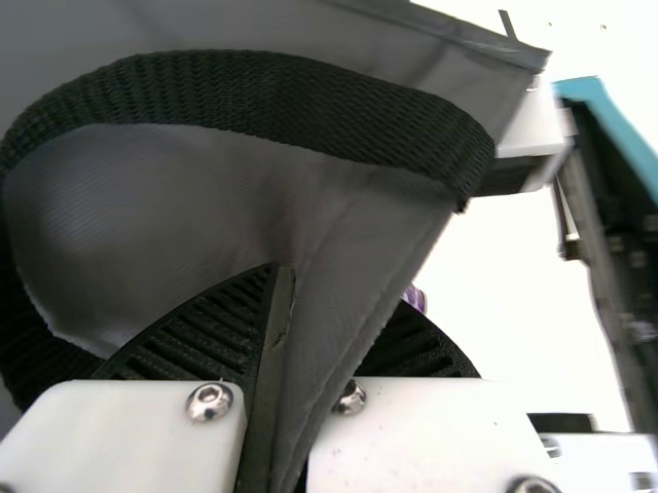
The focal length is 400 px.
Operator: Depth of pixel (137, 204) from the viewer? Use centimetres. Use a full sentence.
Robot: Looking through the camera, pixel (137, 204) is about 16.0 centimetres away.
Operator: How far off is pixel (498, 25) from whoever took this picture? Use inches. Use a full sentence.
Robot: Pixel (498, 25) is at a depth of 20.6 inches.
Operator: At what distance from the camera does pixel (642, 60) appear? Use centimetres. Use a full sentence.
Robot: In camera coordinates, pixel (642, 60) has a depth of 65.8 centimetres.
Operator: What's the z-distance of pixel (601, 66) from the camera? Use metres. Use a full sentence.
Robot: Pixel (601, 66) is at a depth of 0.606 metres.
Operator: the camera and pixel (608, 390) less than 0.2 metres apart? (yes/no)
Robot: no
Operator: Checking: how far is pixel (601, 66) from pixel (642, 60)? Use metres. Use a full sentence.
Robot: The 3D distance between pixel (601, 66) and pixel (642, 60) comes to 0.119 metres.
